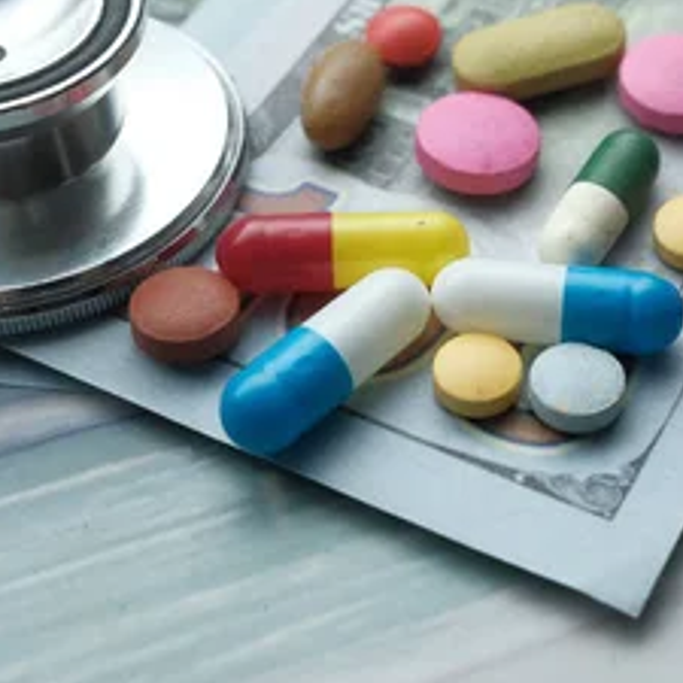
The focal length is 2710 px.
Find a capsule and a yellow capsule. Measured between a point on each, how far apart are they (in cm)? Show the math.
Capsule: pixel (560, 305), depth ≈ 23.4 cm
Yellow capsule: pixel (335, 250), depth ≈ 24.0 cm
Difference in the image plane ≈ 2.0 cm
Depth difference = 24.0 − 23.4 = 0.6 cm
Straight-line distance = √(difference in the image plane² + depth difference²) = √(2.0² + 0.6²) = 2.1 cm
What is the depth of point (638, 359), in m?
0.238
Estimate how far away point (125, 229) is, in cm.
24.3
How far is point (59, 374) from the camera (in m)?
0.237
